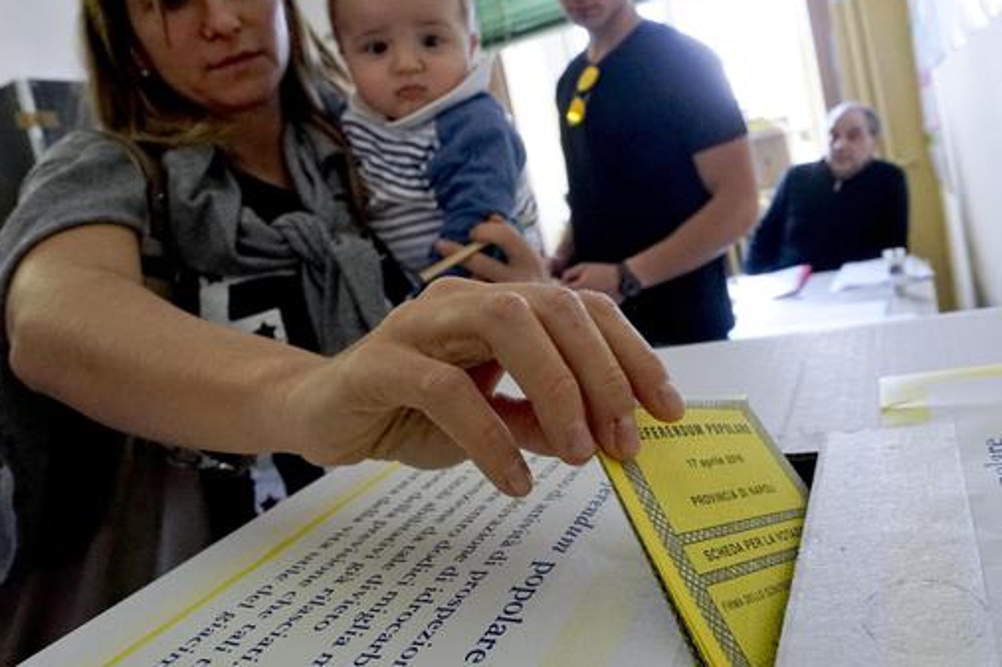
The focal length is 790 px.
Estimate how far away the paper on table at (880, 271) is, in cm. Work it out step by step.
Edges: (832, 276), (933, 269)
Physical size ≈ 30.5 cm
Size in pixels = √((933 − 832)² + (276 − 269)²) = 101 px
Distance from the camera = focal length × physical size / size in pixels = 790 × 30.5 / 101 = 238.6 cm
